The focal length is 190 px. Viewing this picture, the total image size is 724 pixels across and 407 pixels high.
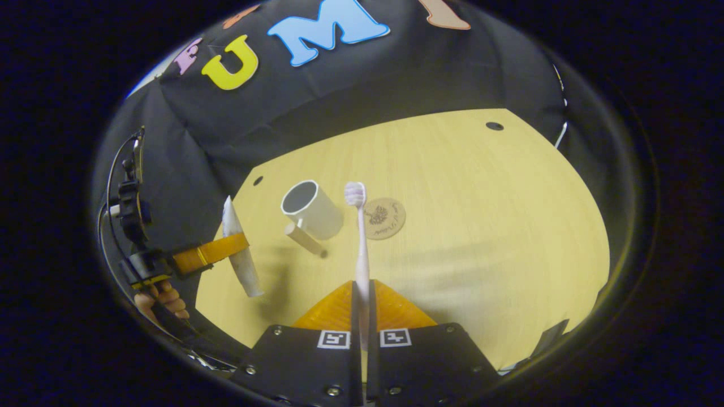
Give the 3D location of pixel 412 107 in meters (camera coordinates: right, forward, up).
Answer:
(0.172, 0.515, 0.393)

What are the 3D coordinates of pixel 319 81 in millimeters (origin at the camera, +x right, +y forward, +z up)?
(-144, 464, 491)

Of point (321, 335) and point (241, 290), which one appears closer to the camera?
point (321, 335)

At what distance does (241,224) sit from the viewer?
515 millimetres

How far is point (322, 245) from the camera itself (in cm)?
35.4

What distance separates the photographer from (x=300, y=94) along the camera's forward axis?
1.673 feet

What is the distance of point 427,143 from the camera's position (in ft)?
1.459

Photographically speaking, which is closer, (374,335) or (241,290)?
(374,335)

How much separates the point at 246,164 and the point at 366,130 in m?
0.686

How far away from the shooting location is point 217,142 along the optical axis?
0.683 metres

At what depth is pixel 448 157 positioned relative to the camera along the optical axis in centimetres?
38.3

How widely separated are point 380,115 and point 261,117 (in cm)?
49.7

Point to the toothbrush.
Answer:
(361, 249)

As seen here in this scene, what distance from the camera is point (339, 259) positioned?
320 millimetres

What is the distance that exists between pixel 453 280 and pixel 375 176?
0.311 m

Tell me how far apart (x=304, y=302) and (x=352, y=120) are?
2.138ft

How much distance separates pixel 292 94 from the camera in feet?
1.661

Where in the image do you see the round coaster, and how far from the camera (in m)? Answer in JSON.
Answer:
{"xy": [384, 217], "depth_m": 0.346}

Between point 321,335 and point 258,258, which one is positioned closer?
point 321,335
